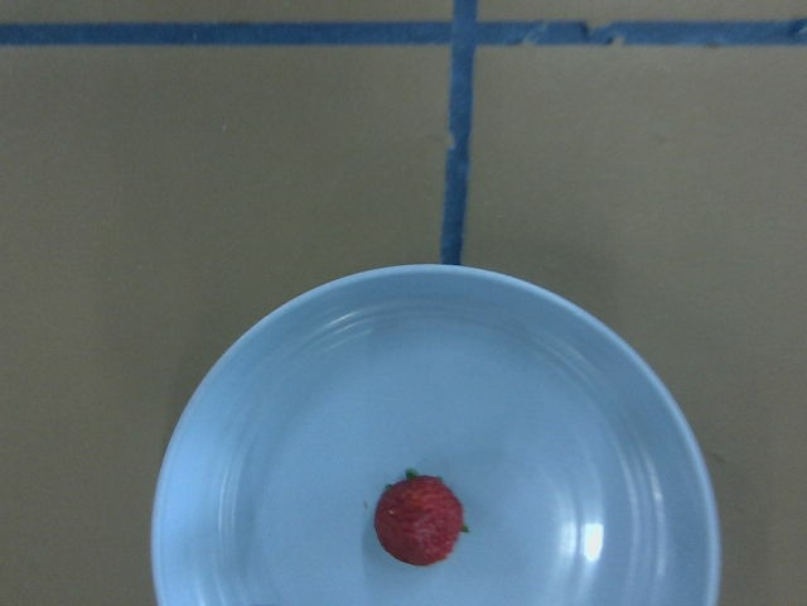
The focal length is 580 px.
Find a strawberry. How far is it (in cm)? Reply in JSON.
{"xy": [419, 511], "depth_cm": 22.0}
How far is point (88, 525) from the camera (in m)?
0.24
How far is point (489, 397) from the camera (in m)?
0.23
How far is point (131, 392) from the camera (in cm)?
24.4
